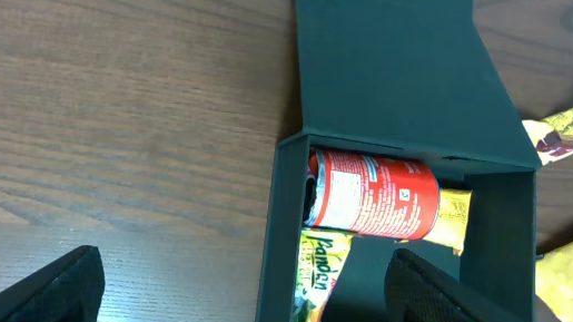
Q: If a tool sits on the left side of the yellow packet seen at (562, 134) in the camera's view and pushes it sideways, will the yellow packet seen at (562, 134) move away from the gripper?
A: Yes
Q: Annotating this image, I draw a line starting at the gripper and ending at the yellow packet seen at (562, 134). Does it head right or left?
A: Right
